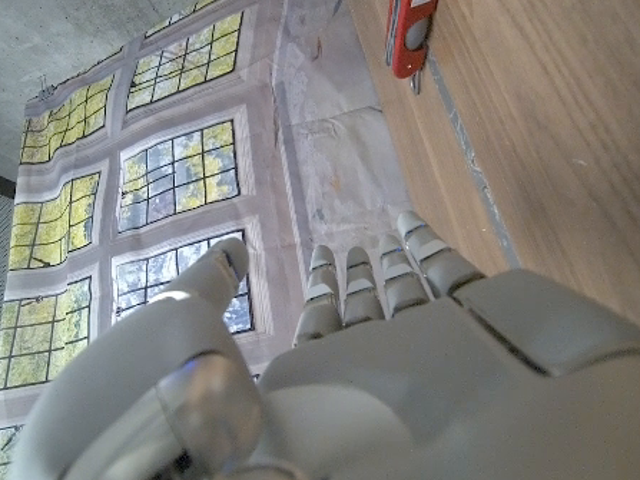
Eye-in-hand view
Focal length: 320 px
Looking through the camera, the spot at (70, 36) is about 926 mm away.
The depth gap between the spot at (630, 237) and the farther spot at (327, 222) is 415 mm.
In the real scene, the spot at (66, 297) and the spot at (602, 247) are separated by 847 mm, point to point.
